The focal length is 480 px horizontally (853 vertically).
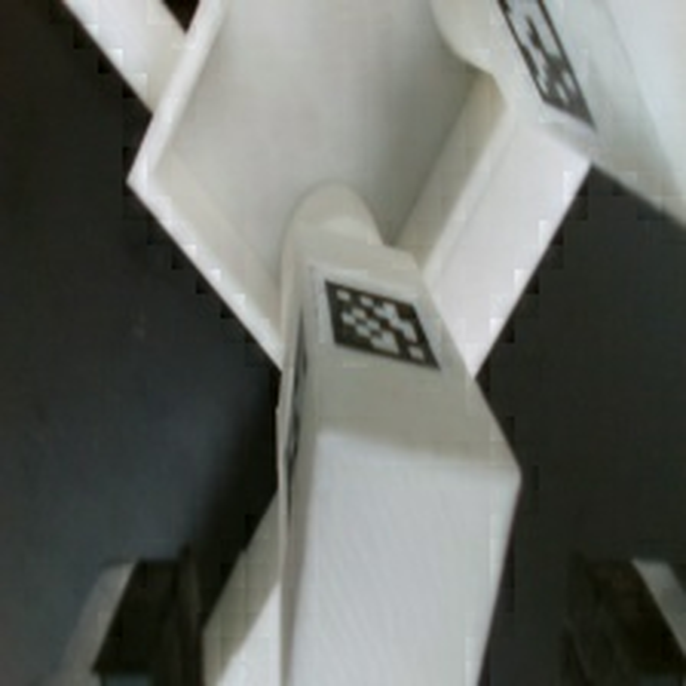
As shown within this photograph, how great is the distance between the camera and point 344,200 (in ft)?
0.480

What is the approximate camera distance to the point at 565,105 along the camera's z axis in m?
0.094

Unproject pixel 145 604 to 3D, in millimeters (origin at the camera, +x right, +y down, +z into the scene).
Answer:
(-31, 23, 73)

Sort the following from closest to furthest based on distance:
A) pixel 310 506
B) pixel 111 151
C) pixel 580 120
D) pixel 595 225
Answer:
pixel 310 506
pixel 580 120
pixel 111 151
pixel 595 225

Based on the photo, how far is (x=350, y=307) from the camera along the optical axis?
0.096 metres

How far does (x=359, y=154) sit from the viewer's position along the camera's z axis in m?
0.148

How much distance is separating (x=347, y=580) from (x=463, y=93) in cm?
10.5

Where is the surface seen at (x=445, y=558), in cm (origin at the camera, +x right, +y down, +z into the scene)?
(1.5, 1.9, 7.3)

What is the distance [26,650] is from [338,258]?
0.148 m

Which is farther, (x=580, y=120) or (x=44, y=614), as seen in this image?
(x=44, y=614)

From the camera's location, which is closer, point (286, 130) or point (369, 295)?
point (369, 295)

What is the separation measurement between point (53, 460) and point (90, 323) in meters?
0.031

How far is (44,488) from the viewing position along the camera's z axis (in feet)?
0.526

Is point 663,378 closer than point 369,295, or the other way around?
point 369,295

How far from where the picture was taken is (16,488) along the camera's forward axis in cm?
15.9

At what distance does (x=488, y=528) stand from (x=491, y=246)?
0.069 metres

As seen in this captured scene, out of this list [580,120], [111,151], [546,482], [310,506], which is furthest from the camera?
[546,482]

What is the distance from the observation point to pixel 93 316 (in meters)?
0.150

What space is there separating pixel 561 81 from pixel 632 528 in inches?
5.95

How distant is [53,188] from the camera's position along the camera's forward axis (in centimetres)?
14.1

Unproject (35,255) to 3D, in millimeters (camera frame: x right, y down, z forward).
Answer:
(-93, -14, 144)

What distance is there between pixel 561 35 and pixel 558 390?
0.376 ft

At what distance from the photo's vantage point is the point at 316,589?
0.071 metres
